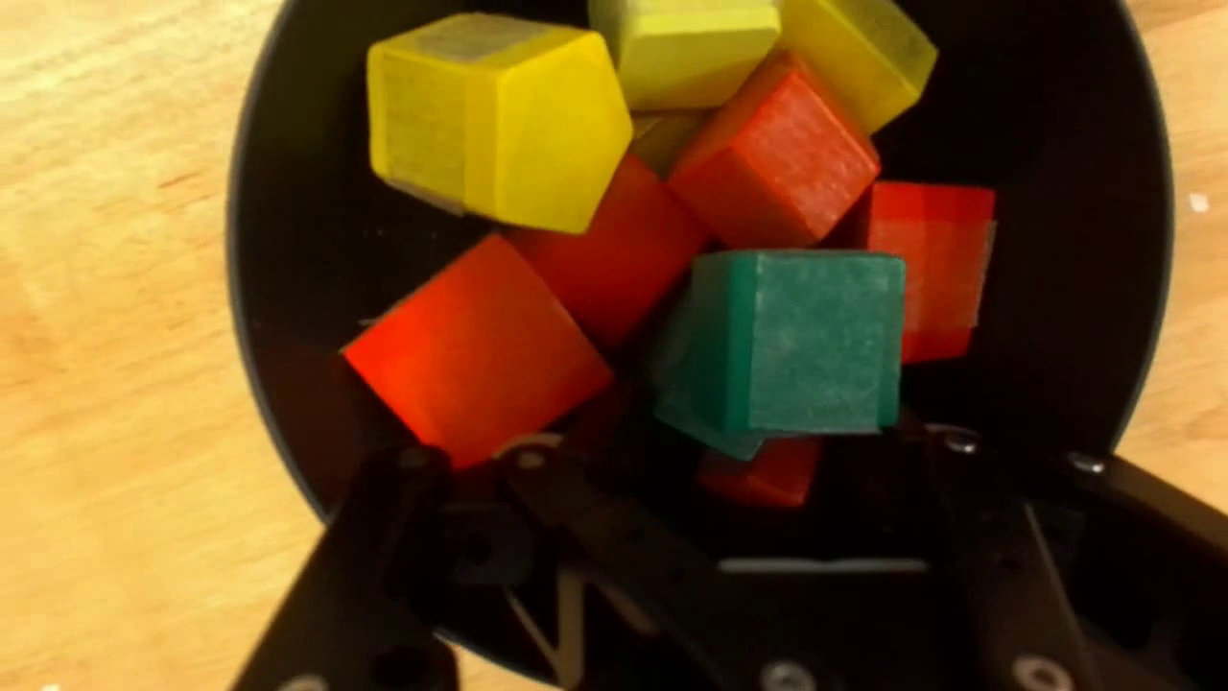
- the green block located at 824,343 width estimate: 38 mm
